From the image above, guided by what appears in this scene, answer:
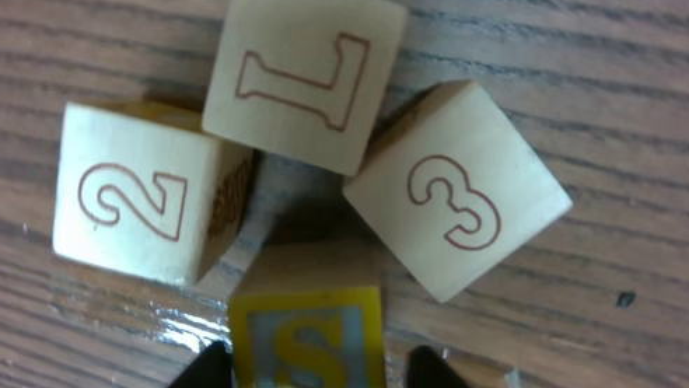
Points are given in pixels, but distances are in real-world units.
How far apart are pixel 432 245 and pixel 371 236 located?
0.03 meters

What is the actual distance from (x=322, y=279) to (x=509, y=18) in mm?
71

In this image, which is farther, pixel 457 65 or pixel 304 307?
pixel 457 65

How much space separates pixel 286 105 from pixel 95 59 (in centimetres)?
6.0

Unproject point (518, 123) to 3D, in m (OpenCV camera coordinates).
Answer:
(0.041, -0.016, 0.108)

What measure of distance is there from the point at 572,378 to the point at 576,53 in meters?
0.08

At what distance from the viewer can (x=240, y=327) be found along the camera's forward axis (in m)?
0.09

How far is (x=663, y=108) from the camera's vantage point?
107 mm

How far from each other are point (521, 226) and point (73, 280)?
114 mm

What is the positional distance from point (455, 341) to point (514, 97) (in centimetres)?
6.4

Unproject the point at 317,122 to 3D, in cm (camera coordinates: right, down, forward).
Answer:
(-0.5, -1.2, 7.9)

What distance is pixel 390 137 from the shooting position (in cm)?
8.8

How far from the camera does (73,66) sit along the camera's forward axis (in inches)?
4.26

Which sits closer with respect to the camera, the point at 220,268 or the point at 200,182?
the point at 200,182

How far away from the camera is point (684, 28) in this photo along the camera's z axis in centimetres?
10.3

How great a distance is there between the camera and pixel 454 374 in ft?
0.25

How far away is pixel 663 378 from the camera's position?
12.1 cm

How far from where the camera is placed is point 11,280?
0.397 ft

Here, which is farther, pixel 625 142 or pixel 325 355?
pixel 625 142

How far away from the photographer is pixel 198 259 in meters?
0.09

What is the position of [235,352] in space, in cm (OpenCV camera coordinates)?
(-2.1, 3.1, 8.7)
